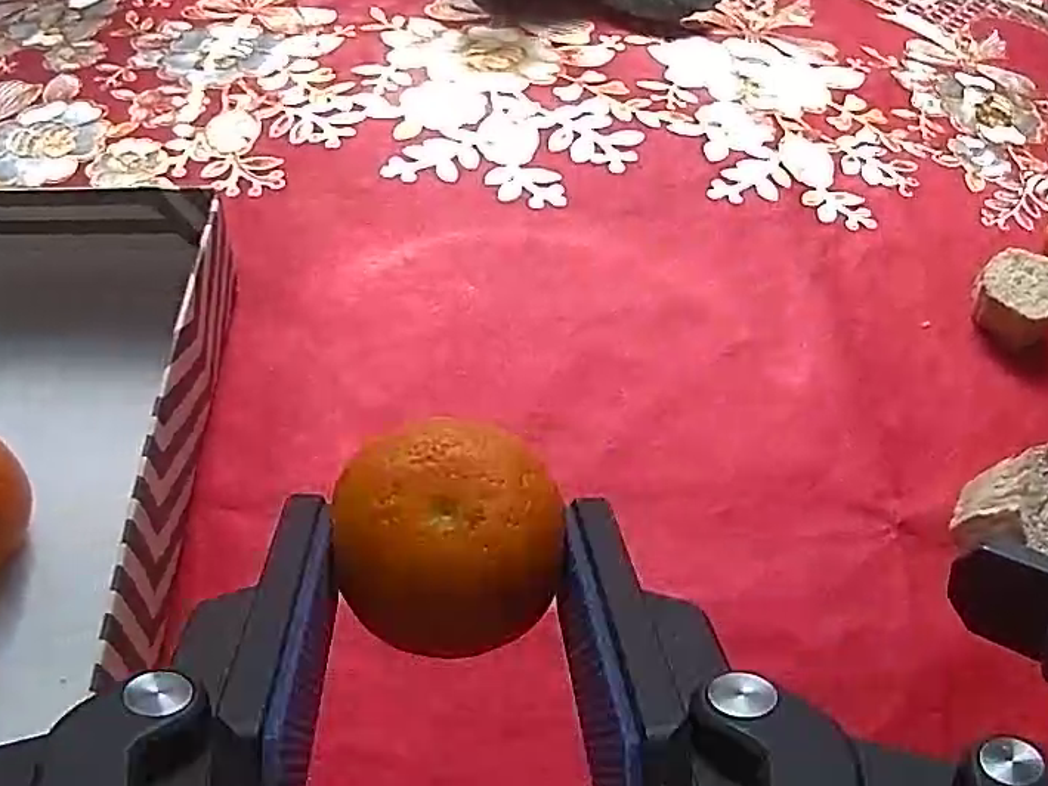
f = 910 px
Pushing the orange at (x=445, y=534) to the striped box at (x=172, y=409) moves it, in depth from the camera, farther
Horizontal move in the image needed to bring the matt red embroidered cloth at (x=603, y=309) to the striped box at (x=172, y=409): left.
With the matt red embroidered cloth at (x=603, y=309) as reference, camera depth of the orange at (x=445, y=534): closer.
In this picture, the orange at (x=445, y=534) is positioned, with respect to the matt red embroidered cloth at (x=603, y=309), to the left.
Looking at the image, the orange at (x=445, y=534) is positioned relative to the matt red embroidered cloth at (x=603, y=309) in this vertical direction: down.
